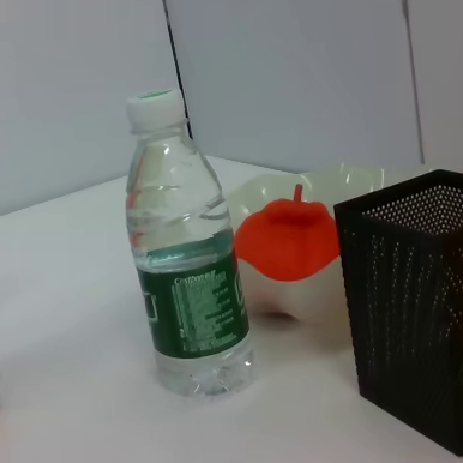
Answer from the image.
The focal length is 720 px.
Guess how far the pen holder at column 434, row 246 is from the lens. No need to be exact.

31 cm.

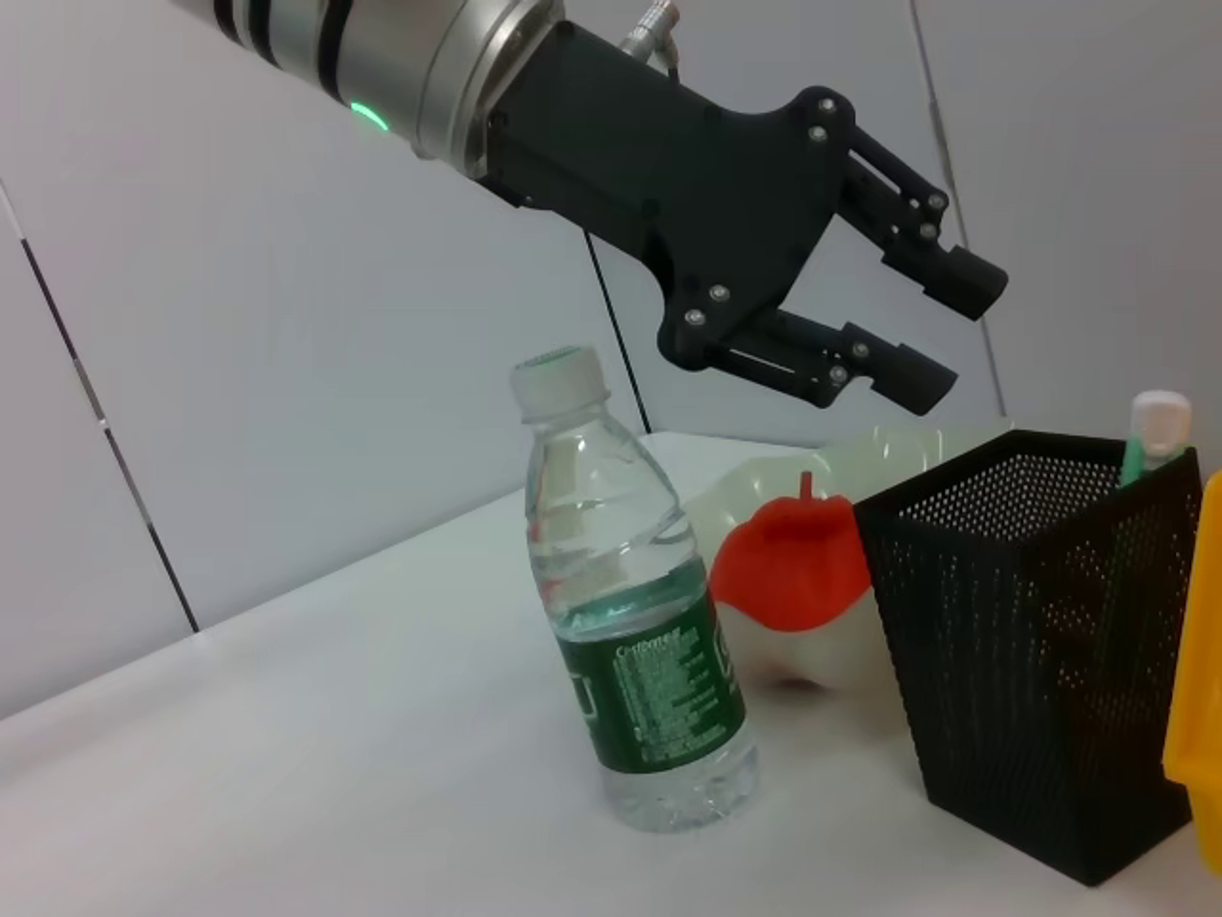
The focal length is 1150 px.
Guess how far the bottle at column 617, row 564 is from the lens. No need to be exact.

40 cm.

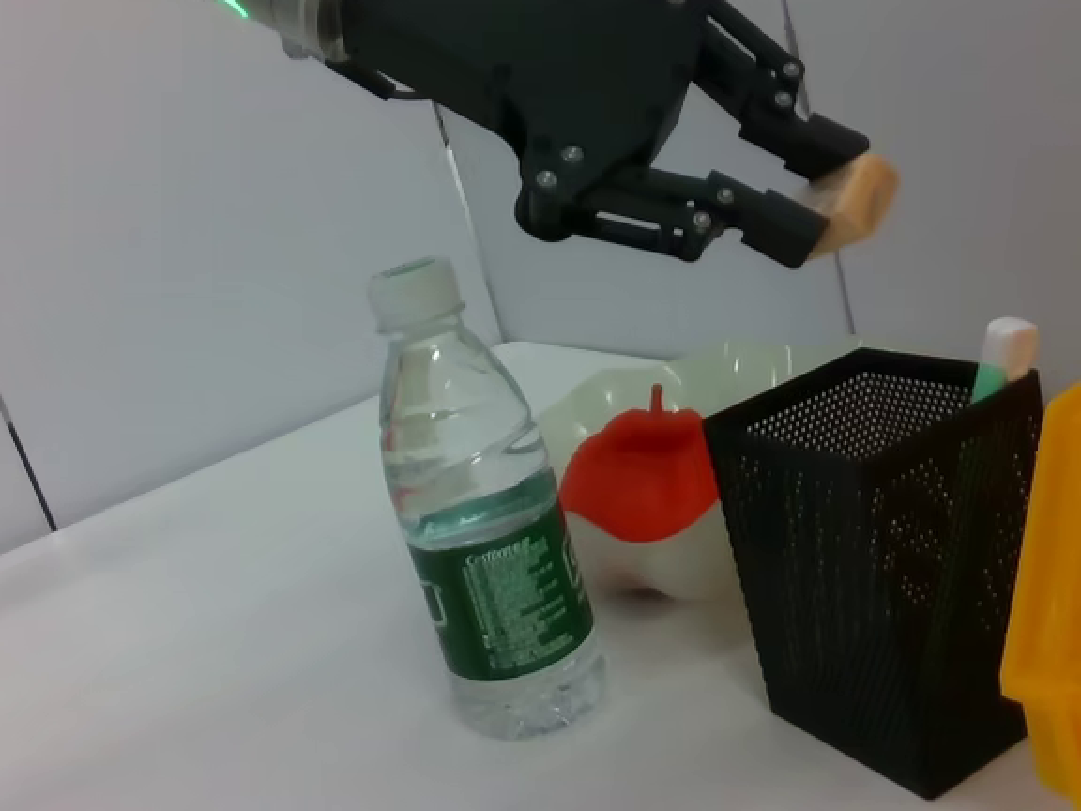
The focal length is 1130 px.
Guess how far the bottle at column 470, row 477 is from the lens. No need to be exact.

39 cm.

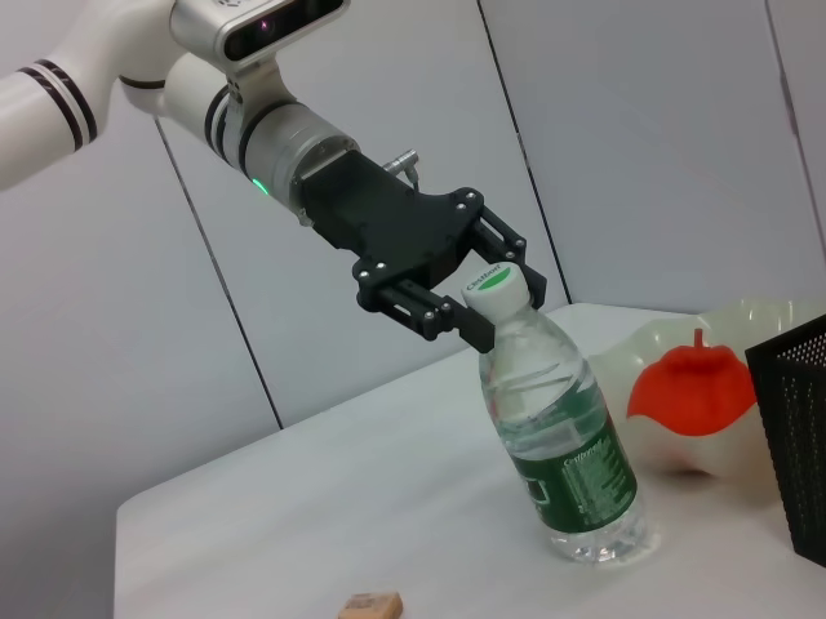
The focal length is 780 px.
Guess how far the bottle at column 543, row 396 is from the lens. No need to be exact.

41 cm.

